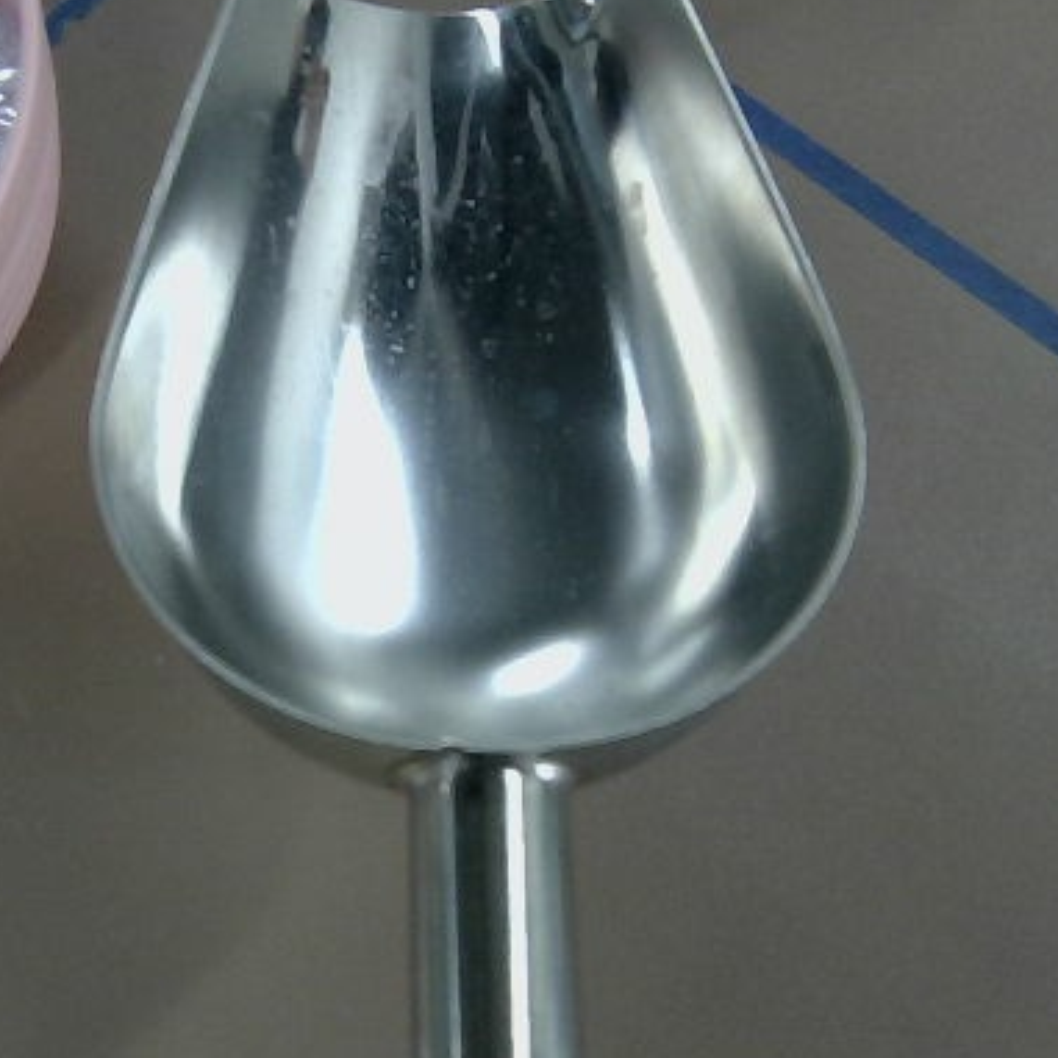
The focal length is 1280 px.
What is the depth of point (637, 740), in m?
0.137
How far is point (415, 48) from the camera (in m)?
0.211
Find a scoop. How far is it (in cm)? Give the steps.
Pixel: (476, 417)
Opposite edges: (232, 683), (857, 407)
Apparent size = √((857 − 232)² + (683 − 407)²) = 683 px
True size ≈ 9.9 cm
Depth = focal length × true size / apparent size = 1280 × 9.9 / 683 = 18.6 cm
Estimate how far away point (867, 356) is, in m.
0.343
